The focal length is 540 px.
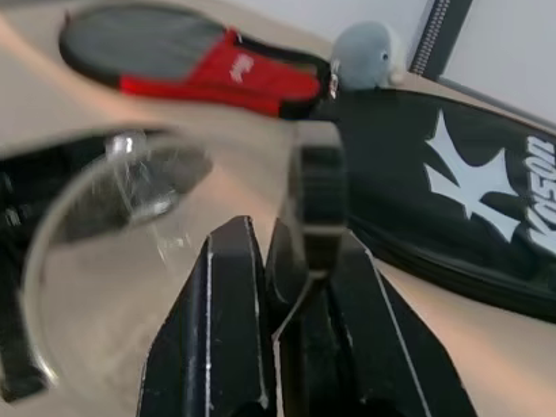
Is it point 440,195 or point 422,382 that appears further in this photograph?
point 440,195

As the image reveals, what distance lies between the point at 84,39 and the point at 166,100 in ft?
0.383

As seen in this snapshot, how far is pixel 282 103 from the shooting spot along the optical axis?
47.5 centimetres

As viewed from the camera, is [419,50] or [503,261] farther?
[419,50]

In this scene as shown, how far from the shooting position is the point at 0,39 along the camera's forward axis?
510mm

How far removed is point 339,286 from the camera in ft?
0.238

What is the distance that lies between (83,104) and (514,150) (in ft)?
1.208

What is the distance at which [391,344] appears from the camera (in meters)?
0.066

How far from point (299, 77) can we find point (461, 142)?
0.155 metres

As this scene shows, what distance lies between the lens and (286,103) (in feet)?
1.559

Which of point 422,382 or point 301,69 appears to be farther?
point 301,69

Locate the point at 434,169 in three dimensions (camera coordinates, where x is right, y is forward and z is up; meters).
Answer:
(0.119, 0.421, 0.030)

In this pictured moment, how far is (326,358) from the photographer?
6.6 centimetres

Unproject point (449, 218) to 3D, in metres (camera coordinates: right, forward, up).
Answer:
(0.116, 0.379, -0.006)

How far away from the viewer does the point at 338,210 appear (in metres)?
0.057

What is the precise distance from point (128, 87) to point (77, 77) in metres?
0.055

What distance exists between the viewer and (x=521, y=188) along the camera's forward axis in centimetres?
42.0
